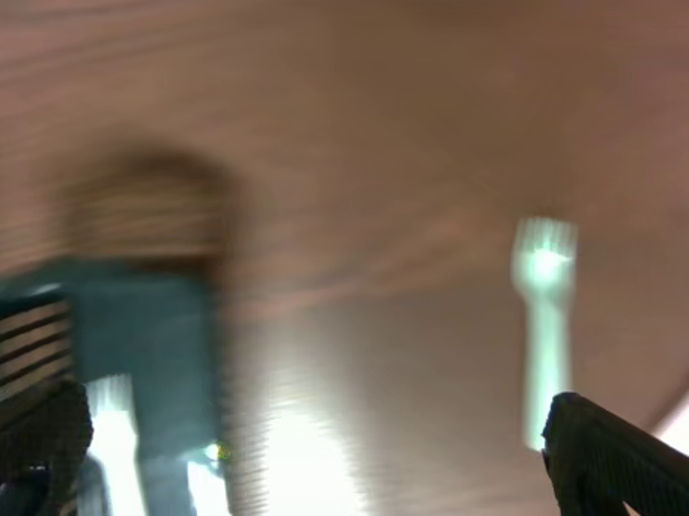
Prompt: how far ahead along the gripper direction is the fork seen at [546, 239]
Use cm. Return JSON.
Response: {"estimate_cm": 22.5}

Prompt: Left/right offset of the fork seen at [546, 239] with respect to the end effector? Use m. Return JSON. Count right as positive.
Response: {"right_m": 0.153}

